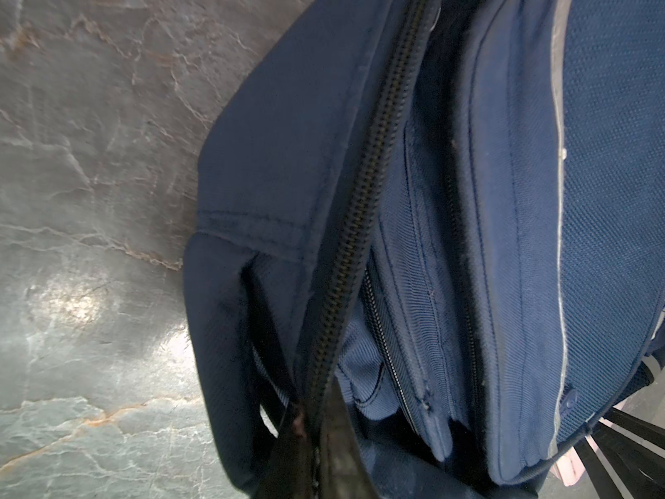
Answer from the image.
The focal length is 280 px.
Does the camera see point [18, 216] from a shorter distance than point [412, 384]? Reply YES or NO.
YES.
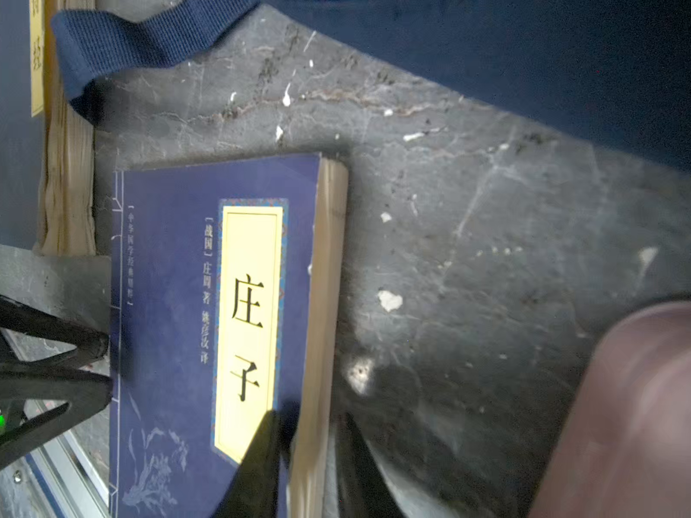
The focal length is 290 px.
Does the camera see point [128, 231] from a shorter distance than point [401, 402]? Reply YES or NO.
NO.
